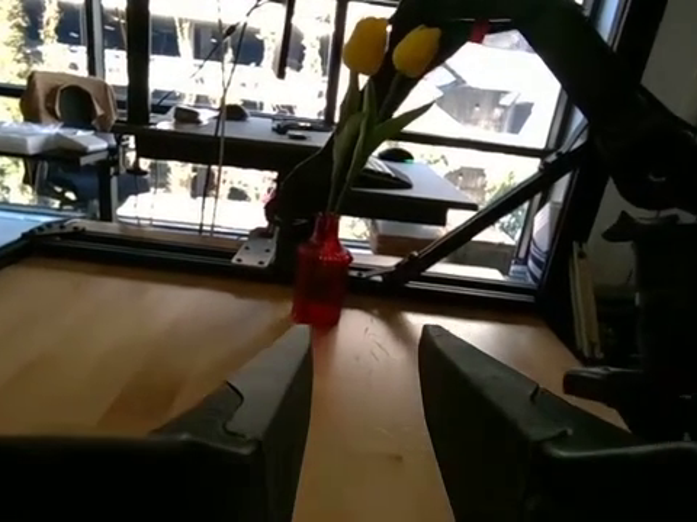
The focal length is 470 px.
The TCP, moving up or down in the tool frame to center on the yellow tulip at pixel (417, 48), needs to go 3.8 inches up.
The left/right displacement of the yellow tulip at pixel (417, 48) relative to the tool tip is 3.0 inches right.
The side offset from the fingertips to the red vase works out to 0.4 inches left.
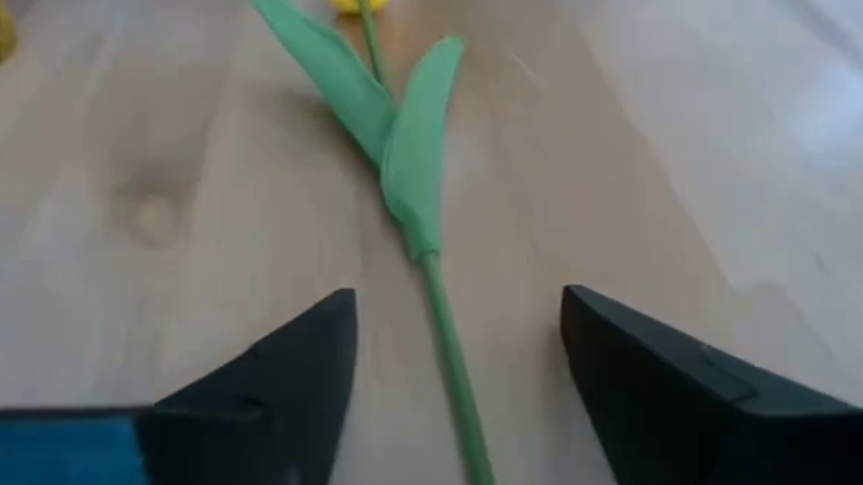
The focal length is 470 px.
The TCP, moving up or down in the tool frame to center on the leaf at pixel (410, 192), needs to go 0.9 inches up.
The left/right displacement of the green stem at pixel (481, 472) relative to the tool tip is 0.1 inches right.
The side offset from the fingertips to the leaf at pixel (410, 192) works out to 0.4 inches left.
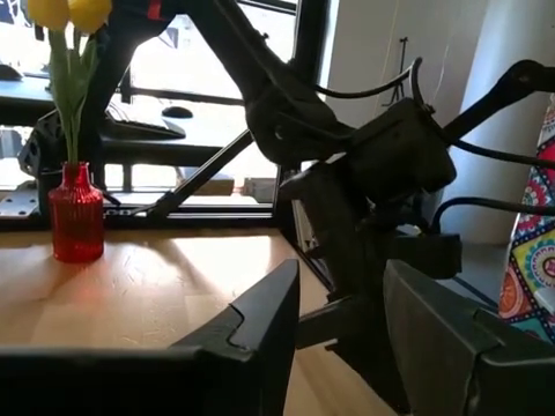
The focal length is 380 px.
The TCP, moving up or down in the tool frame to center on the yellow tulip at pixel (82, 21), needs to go 4.1 inches up.
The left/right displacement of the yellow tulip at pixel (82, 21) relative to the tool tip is 8.8 inches left.
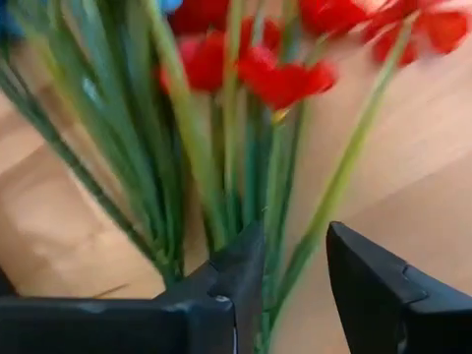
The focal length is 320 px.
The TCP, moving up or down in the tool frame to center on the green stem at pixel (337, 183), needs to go 0.4 inches up.
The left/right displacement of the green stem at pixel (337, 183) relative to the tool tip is 0.9 inches right.
